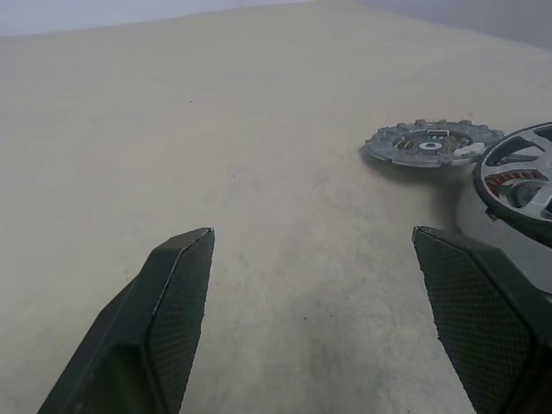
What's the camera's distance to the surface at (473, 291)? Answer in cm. approximately 7.2cm
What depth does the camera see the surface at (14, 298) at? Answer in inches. approximately 5.9in
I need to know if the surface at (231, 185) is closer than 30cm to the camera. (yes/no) yes
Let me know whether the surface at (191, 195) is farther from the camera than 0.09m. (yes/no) yes
